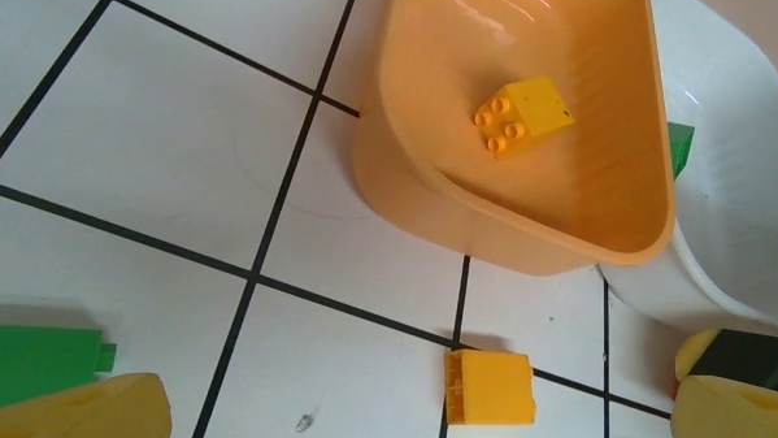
Which way should I jog the tool to line it up with the loose yellow lego, left or right?
Answer:
Right
How far in the gripper's pointing direction does the loose yellow lego lie beyond the fingertips? Round it.
Answer:
10 centimeters
